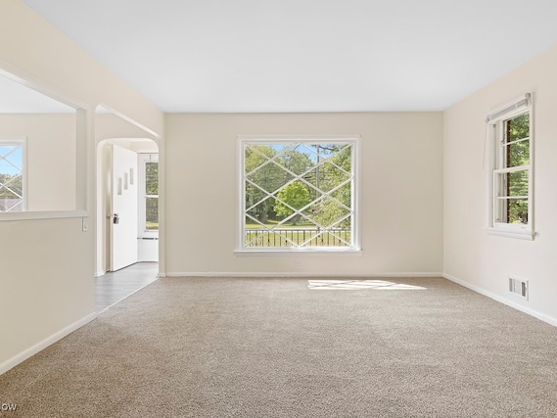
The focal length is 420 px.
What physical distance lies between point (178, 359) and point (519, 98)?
3995 millimetres

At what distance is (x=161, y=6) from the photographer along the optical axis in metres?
2.92

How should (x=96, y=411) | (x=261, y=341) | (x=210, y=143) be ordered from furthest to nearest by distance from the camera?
(x=210, y=143) > (x=261, y=341) > (x=96, y=411)

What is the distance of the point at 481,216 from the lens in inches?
200

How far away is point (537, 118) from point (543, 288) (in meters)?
1.59

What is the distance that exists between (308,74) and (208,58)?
1107mm

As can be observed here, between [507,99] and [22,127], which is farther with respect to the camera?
[22,127]

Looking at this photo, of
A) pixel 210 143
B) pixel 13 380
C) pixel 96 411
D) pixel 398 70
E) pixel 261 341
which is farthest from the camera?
pixel 210 143

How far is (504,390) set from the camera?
7.71 feet

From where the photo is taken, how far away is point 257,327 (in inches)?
141

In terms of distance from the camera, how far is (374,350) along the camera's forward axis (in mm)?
2993

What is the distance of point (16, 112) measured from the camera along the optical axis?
6.21m

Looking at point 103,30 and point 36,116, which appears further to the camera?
point 36,116

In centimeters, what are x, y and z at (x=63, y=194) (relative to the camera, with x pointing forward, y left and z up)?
(628, 327, 22)

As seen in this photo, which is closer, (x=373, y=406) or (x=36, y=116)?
(x=373, y=406)

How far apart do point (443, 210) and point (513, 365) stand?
370 centimetres

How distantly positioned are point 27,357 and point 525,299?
435cm

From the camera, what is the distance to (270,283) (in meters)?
5.62

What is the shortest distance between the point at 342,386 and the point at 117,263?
5461mm

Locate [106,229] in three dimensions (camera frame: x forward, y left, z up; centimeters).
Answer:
(673, 280, -33)

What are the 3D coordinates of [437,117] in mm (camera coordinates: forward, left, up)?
(6171, -2349, 1349)

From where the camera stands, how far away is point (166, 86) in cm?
480

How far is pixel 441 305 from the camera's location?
4.37 m
